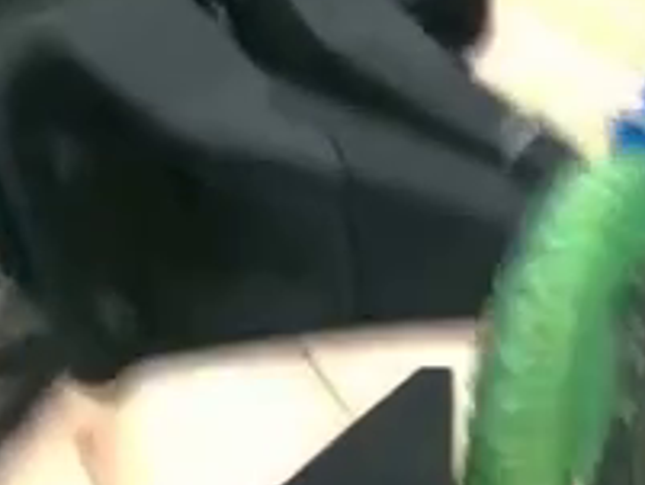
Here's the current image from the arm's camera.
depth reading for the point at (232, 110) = 0.134 meters
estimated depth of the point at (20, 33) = 0.132 meters
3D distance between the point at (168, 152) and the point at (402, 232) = 0.032 meters
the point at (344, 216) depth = 0.131 meters
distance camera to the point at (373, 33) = 0.146 meters
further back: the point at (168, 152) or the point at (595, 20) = The point at (595, 20)
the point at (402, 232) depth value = 0.129 meters
